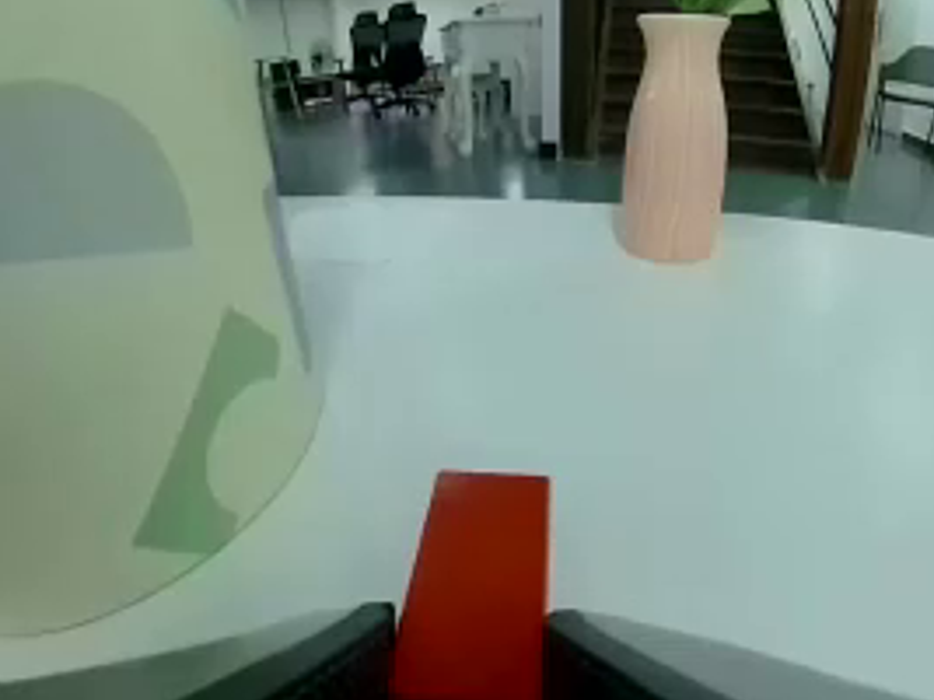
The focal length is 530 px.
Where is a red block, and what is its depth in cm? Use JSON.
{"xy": [480, 565], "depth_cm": 11.3}
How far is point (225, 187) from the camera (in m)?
0.121
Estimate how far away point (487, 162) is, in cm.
261.8
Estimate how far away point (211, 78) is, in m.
0.111
